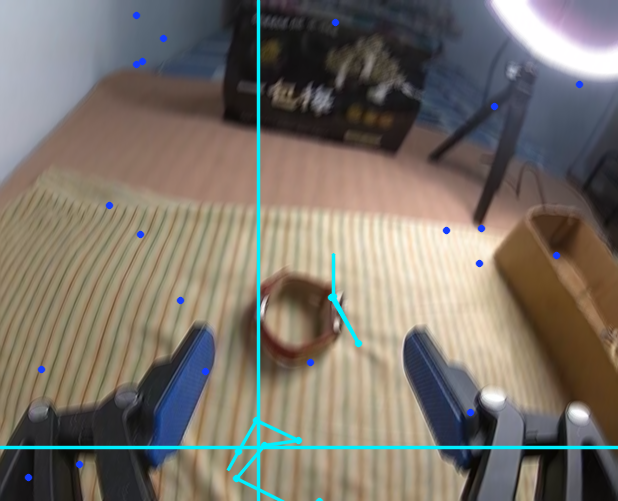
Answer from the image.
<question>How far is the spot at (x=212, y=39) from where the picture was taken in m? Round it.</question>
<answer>0.74 meters</answer>
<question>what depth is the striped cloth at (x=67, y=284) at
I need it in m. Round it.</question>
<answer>0.18 meters</answer>
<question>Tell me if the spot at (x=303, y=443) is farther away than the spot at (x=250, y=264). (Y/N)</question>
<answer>N</answer>
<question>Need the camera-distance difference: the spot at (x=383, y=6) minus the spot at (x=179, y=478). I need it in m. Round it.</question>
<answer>0.68 meters</answer>
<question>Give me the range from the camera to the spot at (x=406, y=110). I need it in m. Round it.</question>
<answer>0.36 meters</answer>
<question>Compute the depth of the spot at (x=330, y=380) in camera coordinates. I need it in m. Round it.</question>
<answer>0.19 meters</answer>
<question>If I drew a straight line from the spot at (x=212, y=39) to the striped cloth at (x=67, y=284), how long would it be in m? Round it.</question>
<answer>0.84 meters</answer>
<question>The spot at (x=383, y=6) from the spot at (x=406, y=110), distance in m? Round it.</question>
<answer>0.77 meters</answer>
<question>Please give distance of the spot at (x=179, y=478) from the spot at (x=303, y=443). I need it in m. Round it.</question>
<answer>0.07 meters</answer>
